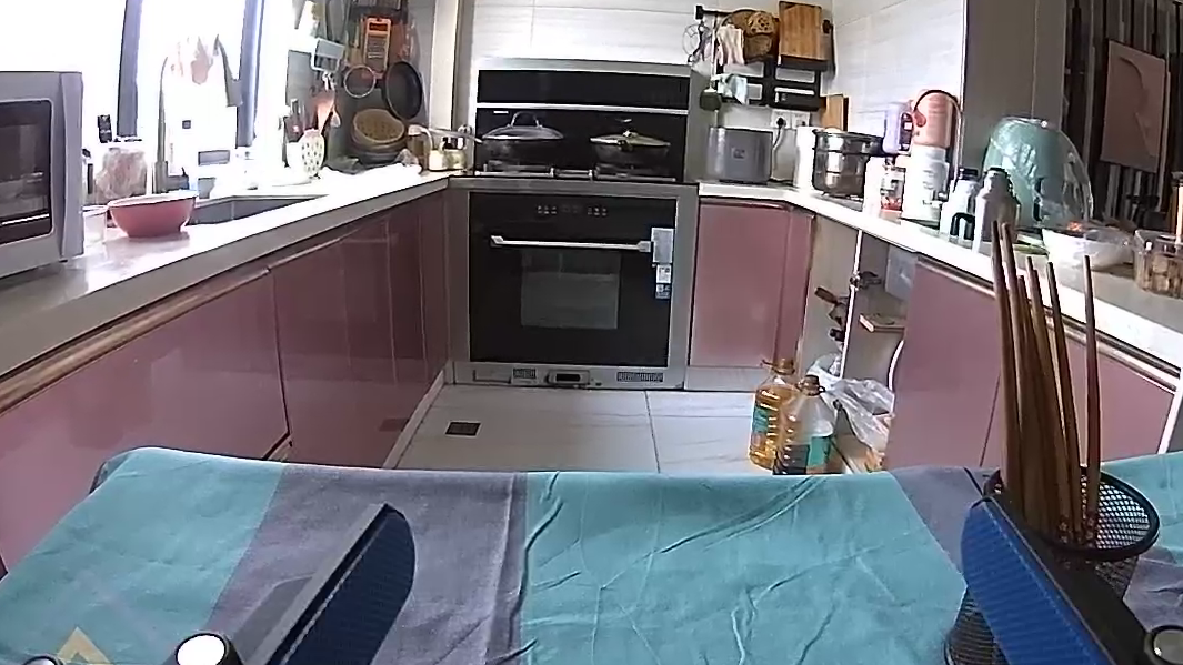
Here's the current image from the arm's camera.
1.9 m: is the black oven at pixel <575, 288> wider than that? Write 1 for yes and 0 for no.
0
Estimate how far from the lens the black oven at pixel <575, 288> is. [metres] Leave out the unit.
2.36
